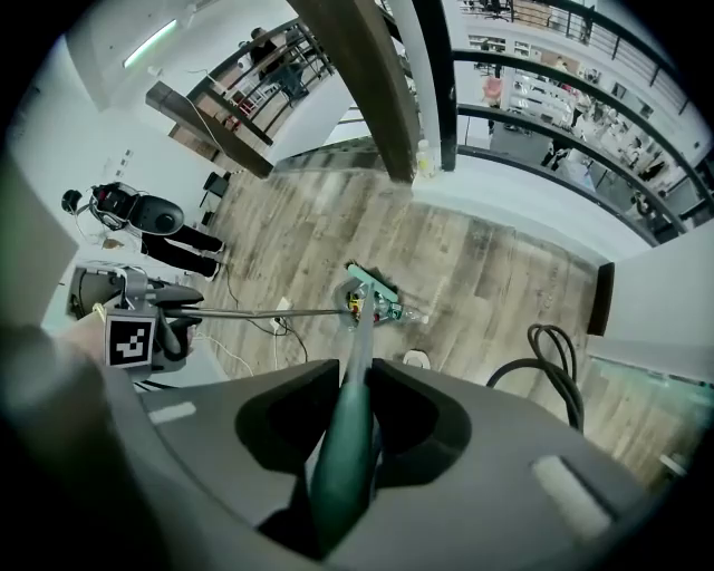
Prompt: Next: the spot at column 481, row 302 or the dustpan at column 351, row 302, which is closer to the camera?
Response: The spot at column 481, row 302

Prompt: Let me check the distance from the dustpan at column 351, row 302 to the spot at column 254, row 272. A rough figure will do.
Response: About 91 cm

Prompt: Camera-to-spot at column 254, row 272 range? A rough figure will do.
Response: About 123 cm

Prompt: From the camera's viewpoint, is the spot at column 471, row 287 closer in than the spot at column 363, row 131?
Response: Yep

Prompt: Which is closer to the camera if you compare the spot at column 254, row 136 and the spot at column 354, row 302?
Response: The spot at column 354, row 302

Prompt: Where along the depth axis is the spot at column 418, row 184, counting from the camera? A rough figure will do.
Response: About 70 cm

